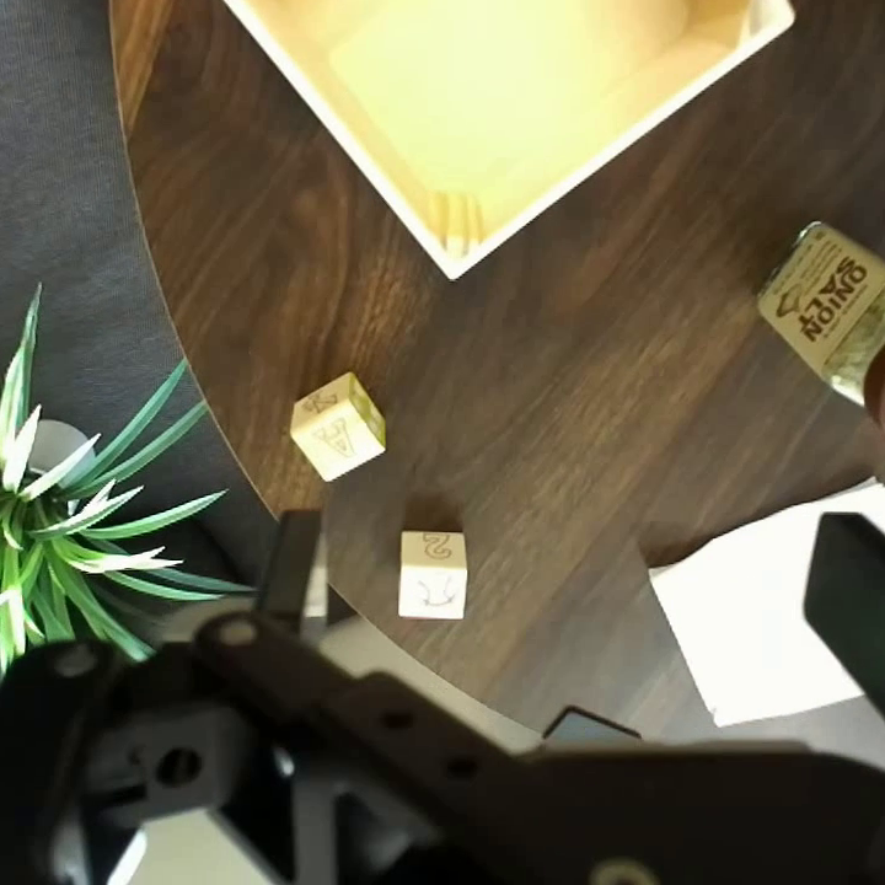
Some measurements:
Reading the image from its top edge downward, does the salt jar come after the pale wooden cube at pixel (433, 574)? No
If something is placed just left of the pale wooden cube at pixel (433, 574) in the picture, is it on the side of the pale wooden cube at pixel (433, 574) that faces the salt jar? No
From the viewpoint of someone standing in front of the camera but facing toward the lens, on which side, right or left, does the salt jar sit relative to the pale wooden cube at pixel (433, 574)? Left
